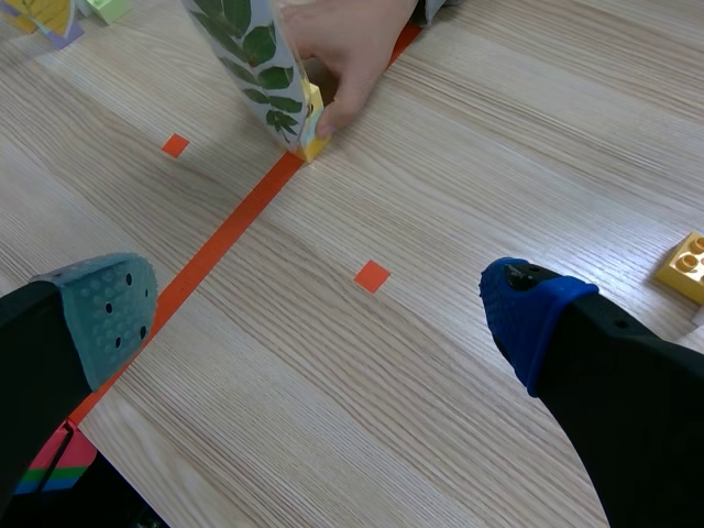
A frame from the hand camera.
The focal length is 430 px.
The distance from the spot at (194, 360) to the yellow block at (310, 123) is 0.195 metres.
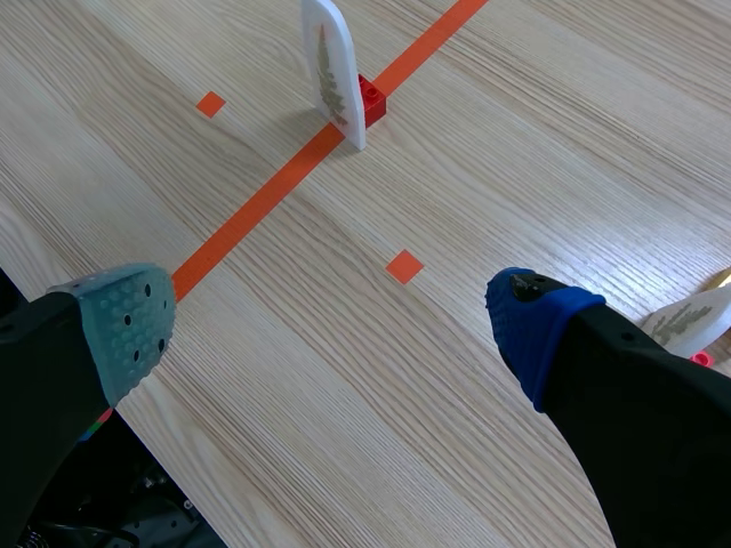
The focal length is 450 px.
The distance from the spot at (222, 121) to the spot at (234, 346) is 0.188 metres.
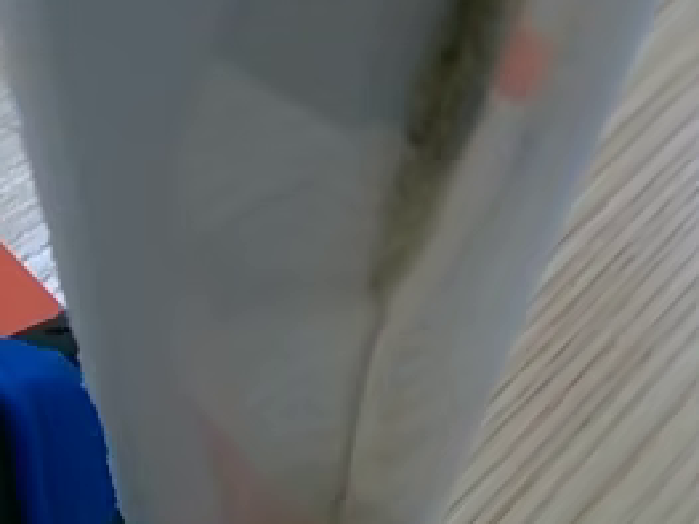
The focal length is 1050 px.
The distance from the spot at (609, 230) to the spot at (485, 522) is 0.064 metres.
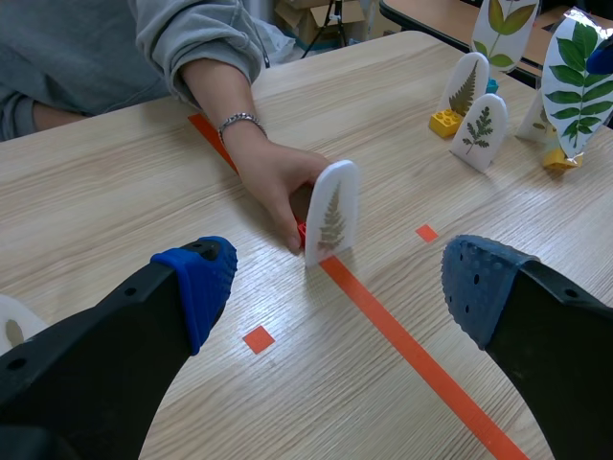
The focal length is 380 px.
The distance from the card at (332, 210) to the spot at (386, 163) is 0.189 metres.
